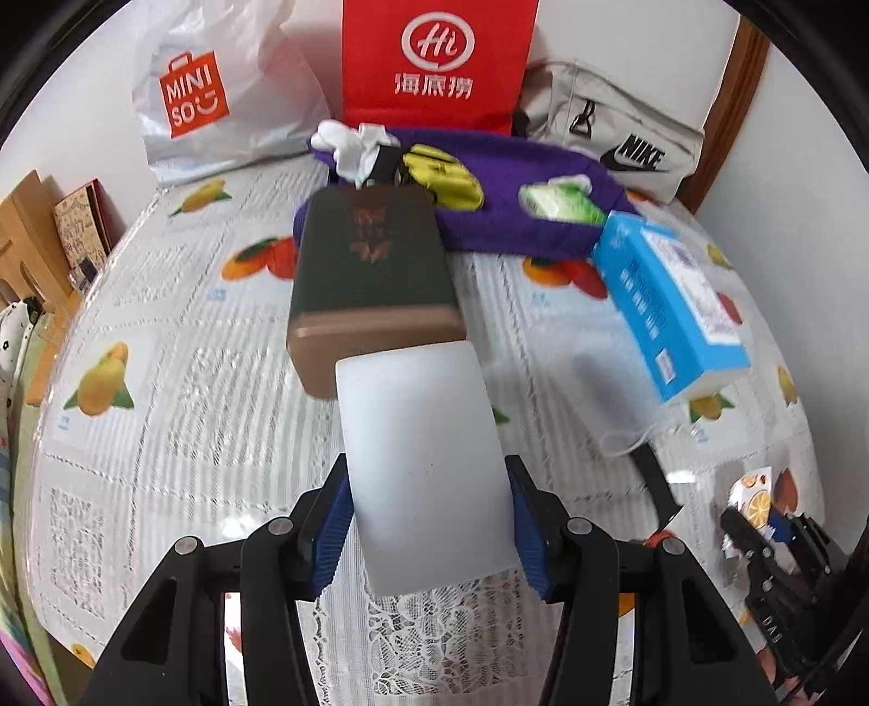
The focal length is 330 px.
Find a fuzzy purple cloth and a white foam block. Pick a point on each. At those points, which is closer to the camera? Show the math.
Fuzzy purple cloth: pixel (502, 163), depth ≈ 35.8 cm
White foam block: pixel (429, 484), depth ≈ 10.0 cm
Depths: 10.0 < 35.8
Answer: white foam block
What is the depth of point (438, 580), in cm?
9.1
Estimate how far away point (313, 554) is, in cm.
6.6
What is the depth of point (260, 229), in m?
0.25
